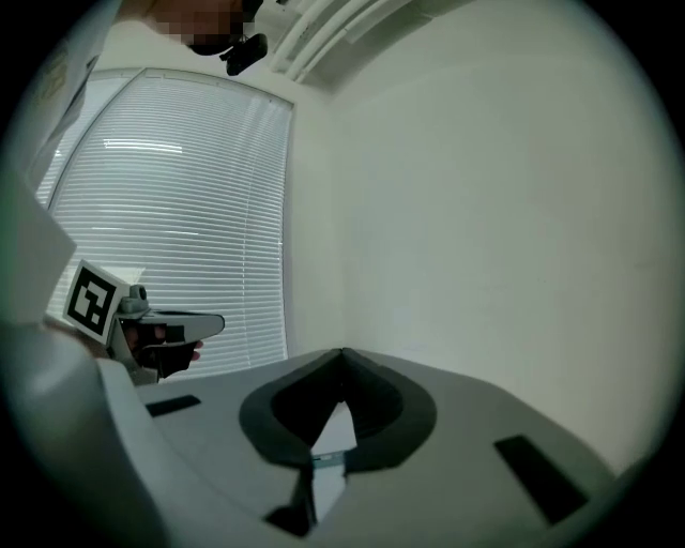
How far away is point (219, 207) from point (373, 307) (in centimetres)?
73.7

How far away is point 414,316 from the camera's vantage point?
1.655ft

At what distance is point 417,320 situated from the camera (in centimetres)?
49.5

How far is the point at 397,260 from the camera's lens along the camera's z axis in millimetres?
562

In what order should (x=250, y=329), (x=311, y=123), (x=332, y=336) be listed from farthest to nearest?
(x=311, y=123) → (x=332, y=336) → (x=250, y=329)

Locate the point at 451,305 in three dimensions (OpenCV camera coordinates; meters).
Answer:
(0.312, 0.098, 0.415)

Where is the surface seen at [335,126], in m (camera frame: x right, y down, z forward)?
(-0.055, -0.974, 0.869)

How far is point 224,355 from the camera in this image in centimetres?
46.8

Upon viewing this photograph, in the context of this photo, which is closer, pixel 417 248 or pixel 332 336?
pixel 417 248

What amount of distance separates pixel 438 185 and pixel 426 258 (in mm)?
240

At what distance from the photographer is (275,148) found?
0.683 m

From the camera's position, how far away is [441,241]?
1.444 feet

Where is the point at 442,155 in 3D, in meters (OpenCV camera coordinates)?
(0.323, -0.381, 0.413)

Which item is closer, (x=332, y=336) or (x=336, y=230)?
(x=332, y=336)

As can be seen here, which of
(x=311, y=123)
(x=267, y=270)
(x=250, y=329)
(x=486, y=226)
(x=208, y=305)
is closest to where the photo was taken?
(x=486, y=226)

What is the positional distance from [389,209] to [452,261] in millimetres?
306

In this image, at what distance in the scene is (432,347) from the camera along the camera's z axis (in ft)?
1.467

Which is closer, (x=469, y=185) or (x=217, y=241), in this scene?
(x=469, y=185)

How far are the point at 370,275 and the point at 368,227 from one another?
204 mm

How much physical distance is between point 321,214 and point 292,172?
26.1cm

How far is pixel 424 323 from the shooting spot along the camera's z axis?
0.478 metres

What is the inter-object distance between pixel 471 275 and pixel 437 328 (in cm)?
18.7

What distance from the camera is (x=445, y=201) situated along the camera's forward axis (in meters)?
0.424
